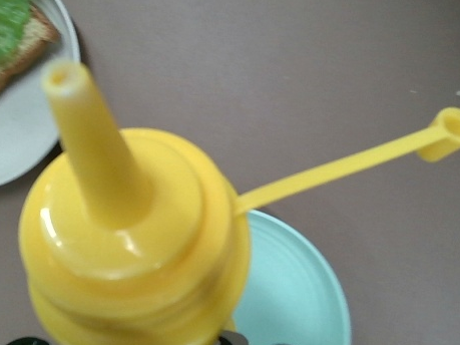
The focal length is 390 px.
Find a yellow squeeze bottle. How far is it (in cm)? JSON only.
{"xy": [133, 237], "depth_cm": 7.7}
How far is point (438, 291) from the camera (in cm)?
30.9
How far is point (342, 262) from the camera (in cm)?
31.6
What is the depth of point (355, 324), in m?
0.32
